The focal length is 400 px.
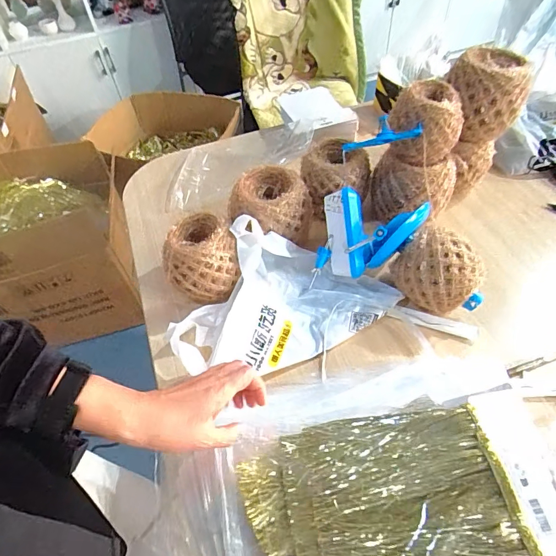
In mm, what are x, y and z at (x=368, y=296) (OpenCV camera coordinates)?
(160, 34, 712)

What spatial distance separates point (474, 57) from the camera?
715 mm

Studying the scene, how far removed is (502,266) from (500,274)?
1.7cm

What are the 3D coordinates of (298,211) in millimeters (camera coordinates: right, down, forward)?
(37, -120, 726)

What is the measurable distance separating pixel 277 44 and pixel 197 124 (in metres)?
0.495

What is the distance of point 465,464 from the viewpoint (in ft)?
1.256

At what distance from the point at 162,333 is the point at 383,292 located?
1.301 ft

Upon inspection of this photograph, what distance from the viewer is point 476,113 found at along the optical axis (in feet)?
2.376

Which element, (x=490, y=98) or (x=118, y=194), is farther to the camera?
(x=118, y=194)

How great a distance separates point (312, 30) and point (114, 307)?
1329 millimetres

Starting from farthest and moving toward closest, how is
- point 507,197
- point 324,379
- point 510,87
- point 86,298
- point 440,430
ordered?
point 86,298
point 507,197
point 510,87
point 324,379
point 440,430

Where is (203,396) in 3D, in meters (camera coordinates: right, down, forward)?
(-0.075, 0.119, 0.404)

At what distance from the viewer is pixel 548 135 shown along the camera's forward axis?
2.931 feet

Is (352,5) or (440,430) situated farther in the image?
(352,5)

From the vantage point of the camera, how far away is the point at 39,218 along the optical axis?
1.238 metres

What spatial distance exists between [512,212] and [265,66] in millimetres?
1364

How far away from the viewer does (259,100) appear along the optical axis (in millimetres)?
1793

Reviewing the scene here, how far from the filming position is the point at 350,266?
69.8cm

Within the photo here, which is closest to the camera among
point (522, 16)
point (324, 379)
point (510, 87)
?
point (324, 379)

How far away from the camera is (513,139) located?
0.864 meters

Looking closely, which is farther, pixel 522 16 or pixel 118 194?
pixel 522 16

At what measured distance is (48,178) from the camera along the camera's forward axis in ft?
4.517

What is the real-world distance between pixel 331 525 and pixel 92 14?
2.489m
